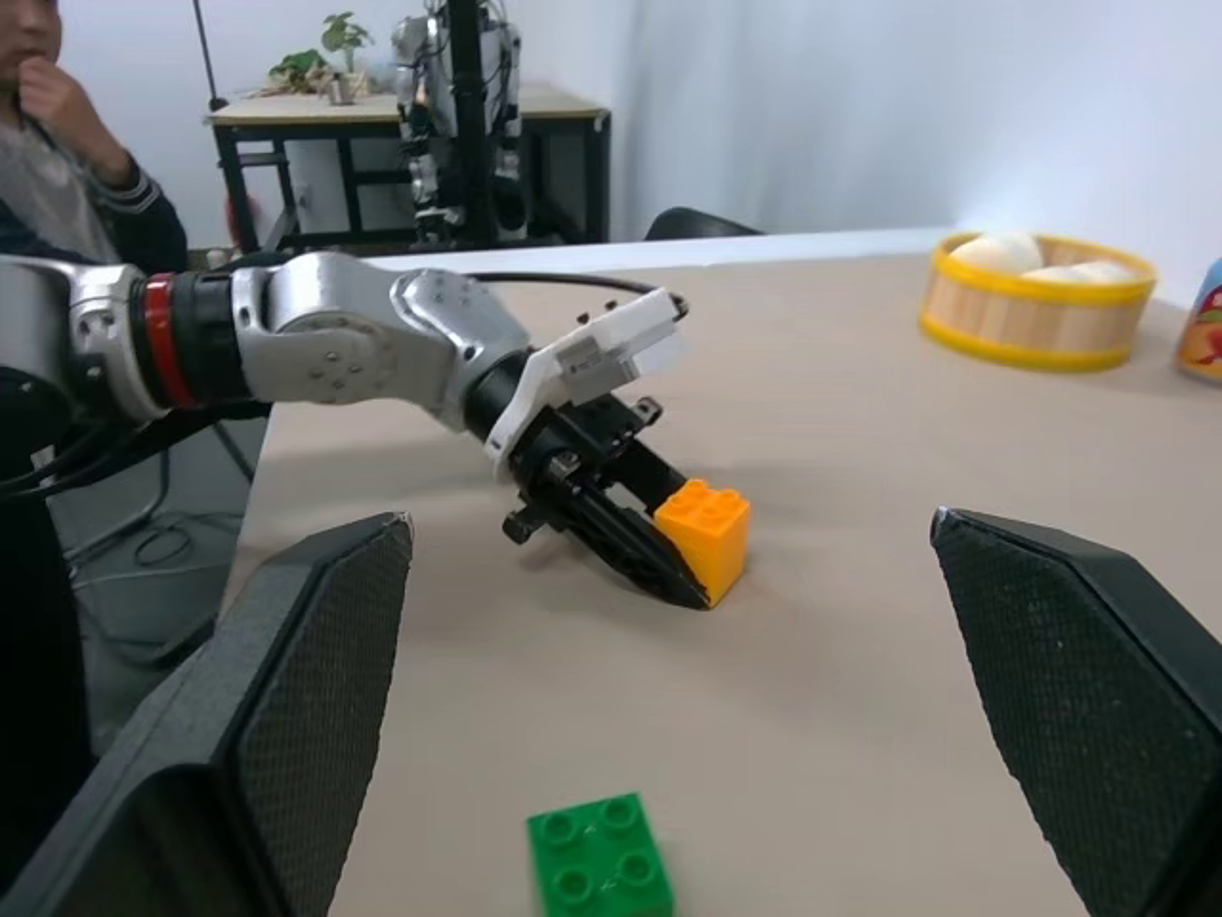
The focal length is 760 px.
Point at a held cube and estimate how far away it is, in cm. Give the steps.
Position in the image: (701, 535)
Edge pixels: (683, 485), (741, 573)
Span in pixels = √((741 - 683)² + (573 - 485)²) = 105 px
Actual span ≈ 4.5 cm
Distance = focal length × actual span / span in pixels = 760 × 4.5 / 105 = 32.6 cm
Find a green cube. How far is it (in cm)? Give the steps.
Position in the image: (600, 860)
Edge pixels: (536, 880), (659, 852)
Span in pixels = √((659 - 536)² + (880 - 852)²) = 126 px
Actual span ≈ 3.1 cm
Distance = focal length × actual span / span in pixels = 760 × 3.1 / 126 = 18.7 cm
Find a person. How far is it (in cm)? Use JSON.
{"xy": [48, 113], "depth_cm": 104.1}
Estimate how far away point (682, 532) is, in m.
0.306
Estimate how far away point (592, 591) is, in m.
0.323
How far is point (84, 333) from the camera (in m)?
0.298
